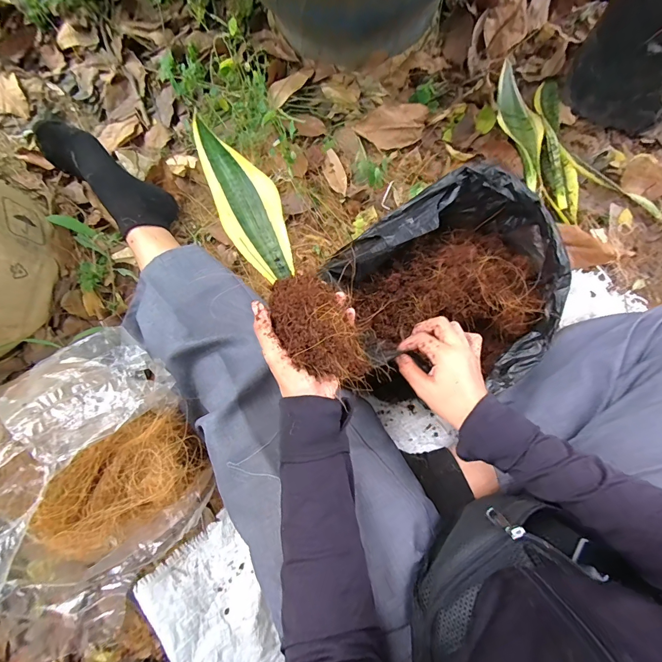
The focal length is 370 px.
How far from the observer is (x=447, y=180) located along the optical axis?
18.86 inches

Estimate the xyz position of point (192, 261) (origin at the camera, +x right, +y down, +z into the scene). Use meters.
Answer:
(-0.203, -0.103, 0.544)

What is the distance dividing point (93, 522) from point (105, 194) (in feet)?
1.479

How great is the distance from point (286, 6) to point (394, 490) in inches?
26.46

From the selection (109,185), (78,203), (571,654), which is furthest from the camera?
(78,203)

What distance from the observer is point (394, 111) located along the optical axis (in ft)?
2.066

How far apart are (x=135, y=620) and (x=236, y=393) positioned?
1.166 ft

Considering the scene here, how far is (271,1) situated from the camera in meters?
0.543

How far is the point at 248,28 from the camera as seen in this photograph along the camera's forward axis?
2.255 feet

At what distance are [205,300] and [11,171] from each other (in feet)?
1.714

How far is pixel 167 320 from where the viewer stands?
1.592 feet

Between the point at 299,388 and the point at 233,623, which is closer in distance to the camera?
the point at 299,388

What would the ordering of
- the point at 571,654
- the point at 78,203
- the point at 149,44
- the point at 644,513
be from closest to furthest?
the point at 571,654 < the point at 644,513 < the point at 78,203 < the point at 149,44

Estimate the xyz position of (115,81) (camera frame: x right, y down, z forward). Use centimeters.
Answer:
(-40.5, -47.0, 69.6)

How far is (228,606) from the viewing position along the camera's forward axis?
496mm

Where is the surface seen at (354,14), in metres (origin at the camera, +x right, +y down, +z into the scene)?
(0.034, -0.453, 0.529)

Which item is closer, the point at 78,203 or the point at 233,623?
the point at 233,623

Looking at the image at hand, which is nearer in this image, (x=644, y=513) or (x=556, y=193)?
(x=644, y=513)

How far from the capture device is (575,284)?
22.24 inches

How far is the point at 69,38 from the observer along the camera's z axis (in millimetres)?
727

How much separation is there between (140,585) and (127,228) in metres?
0.493

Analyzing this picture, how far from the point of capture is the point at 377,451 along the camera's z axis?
1.451 ft

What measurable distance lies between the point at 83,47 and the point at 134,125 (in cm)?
21.3
